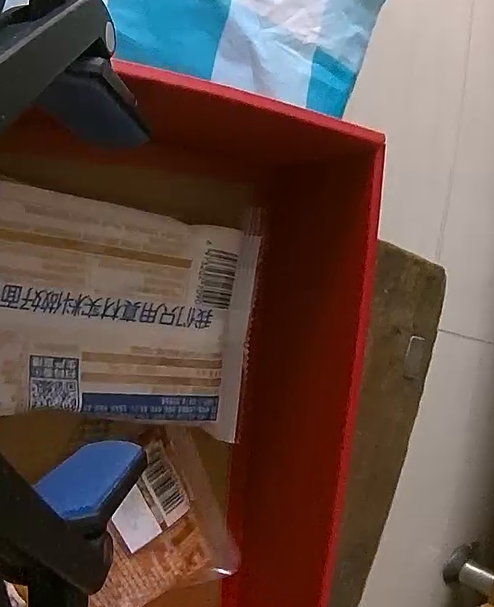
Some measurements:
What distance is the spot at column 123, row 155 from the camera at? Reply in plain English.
Approximately 22.1 cm.
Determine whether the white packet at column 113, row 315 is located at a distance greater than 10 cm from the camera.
yes
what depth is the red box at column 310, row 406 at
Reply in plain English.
The depth is 23.6 cm.
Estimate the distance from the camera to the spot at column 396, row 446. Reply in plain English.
36.2 cm.
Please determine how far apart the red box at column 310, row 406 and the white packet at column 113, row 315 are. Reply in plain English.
Roughly 9.0 cm in a straight line.
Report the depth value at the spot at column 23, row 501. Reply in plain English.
7.1 cm from the camera.
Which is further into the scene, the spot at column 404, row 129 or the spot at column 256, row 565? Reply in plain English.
The spot at column 404, row 129 is further.
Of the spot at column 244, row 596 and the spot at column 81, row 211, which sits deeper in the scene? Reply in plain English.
The spot at column 244, row 596 is further away.
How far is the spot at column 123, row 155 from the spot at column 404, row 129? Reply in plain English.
About 52.8 cm apart.
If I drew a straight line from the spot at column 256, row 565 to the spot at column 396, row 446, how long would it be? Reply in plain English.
That's roughly 14.2 cm.
